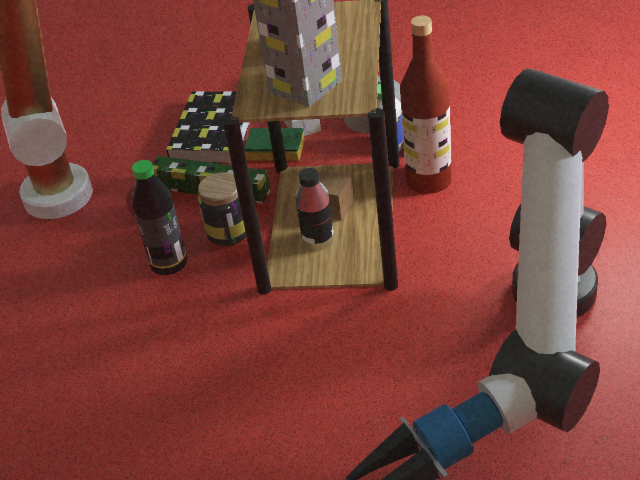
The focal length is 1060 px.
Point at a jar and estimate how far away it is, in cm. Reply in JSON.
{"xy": [221, 209], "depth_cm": 163.6}
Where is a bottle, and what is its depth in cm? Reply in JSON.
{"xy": [157, 221], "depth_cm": 158.4}
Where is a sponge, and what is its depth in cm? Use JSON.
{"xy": [263, 147], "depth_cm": 183.1}
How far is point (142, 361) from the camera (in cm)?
152.7
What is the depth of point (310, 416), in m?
1.421
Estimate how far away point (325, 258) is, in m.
1.639
